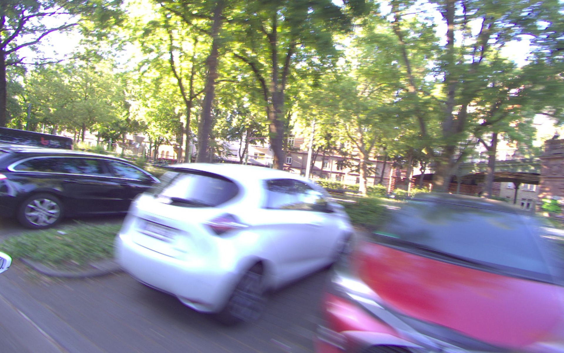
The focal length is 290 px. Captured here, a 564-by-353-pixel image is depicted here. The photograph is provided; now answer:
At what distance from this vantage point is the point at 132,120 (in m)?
47.9

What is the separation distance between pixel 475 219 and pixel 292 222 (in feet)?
6.07

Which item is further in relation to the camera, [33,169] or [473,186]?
[473,186]

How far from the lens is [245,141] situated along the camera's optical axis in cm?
5071

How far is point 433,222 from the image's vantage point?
10.3ft

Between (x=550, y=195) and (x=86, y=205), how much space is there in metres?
35.3

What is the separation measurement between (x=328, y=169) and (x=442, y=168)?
43.4 metres

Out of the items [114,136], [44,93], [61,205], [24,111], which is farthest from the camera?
[24,111]

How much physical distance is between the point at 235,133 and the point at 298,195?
48.8 m

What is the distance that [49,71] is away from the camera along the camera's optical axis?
653 inches

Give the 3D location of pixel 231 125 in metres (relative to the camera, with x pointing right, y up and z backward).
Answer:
(-9.28, 10.08, -51.31)

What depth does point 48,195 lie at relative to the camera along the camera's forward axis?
5.54 m

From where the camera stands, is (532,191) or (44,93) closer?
(44,93)

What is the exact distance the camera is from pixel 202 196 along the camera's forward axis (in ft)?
9.69

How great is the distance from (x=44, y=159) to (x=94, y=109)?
84.3 ft

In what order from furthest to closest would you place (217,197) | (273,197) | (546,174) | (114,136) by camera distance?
(114,136)
(546,174)
(273,197)
(217,197)

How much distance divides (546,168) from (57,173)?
3622cm

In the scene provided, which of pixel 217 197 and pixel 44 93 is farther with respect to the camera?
pixel 44 93

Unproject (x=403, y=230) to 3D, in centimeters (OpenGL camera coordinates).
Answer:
(138, -51, -332)

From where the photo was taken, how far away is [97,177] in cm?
617

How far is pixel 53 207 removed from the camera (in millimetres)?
5569

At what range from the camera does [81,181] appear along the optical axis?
19.4 ft

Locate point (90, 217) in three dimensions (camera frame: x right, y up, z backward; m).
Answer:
(-4.16, -0.68, -6.26)
